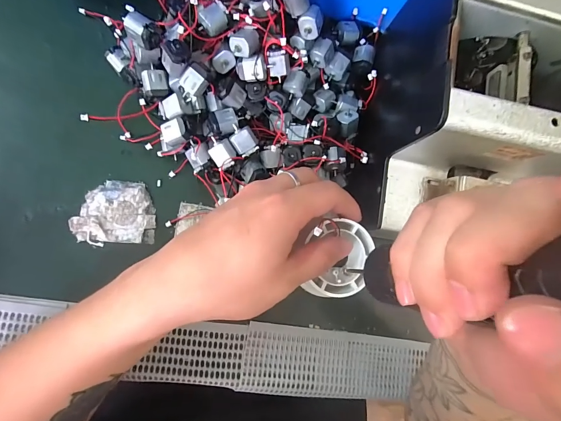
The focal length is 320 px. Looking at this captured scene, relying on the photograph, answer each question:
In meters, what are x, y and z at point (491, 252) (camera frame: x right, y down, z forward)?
(0.064, 0.013, 0.098)

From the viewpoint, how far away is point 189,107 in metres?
0.26

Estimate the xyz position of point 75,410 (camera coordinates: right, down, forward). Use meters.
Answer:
(-0.126, 0.123, 0.198)

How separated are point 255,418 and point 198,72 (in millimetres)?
408

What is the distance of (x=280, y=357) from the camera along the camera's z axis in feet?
0.96

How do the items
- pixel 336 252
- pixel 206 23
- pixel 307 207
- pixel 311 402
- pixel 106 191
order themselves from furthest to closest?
pixel 311 402 → pixel 106 191 → pixel 206 23 → pixel 336 252 → pixel 307 207

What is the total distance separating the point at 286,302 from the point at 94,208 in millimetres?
186

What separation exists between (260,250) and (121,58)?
0.715ft

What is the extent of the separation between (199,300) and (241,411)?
32.3 cm

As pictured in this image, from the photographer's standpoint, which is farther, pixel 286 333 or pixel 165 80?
pixel 286 333

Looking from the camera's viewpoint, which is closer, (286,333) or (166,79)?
(166,79)

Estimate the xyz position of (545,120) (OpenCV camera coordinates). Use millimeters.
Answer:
(155, -53, 190)

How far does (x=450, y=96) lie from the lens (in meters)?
0.18

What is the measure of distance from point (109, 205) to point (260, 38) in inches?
7.32

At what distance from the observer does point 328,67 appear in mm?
287

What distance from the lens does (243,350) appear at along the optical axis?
0.28 metres

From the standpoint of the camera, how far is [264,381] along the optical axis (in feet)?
0.94

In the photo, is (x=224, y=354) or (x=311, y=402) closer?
(x=224, y=354)

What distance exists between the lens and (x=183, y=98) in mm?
257

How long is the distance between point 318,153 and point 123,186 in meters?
0.17

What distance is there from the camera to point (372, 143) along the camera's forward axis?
291 mm

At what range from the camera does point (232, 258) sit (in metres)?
0.17

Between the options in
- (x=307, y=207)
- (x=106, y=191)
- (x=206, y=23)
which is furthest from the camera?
(x=106, y=191)
